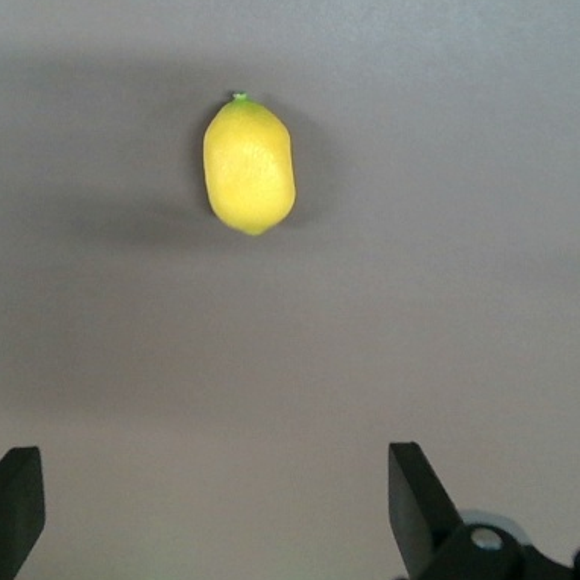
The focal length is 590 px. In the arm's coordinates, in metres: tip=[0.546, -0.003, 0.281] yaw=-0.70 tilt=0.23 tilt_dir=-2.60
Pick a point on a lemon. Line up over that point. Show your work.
Lemon: at (249, 182)
Where the gripper would land: (261, 215)
Gap right in the picture ≈ -0.007 m
Gap up in the picture ≈ 0.023 m
Picture right, in the arm's axes = (cos(yaw), sin(yaw)) = (cos(-0.70), sin(-0.70)) = (0.765, -0.644)
Picture up, in the arm's axes = (-sin(yaw), cos(yaw)) = (0.644, 0.765)
Move = gap right × picture right + gap up × picture up = -0.007 × (0.765, -0.644) + 0.023 × (0.644, 0.765) = (0.009, 0.022) m
Goal = tip + move = (0.546, -0.003) + (0.009, 0.022) = (0.555, 0.019) m
Length of the move = √(0.009² + 0.022²) = 0.024 m
Lined up to begin with (within 0.02 m)? 0.024 ≥ 0.02, so no
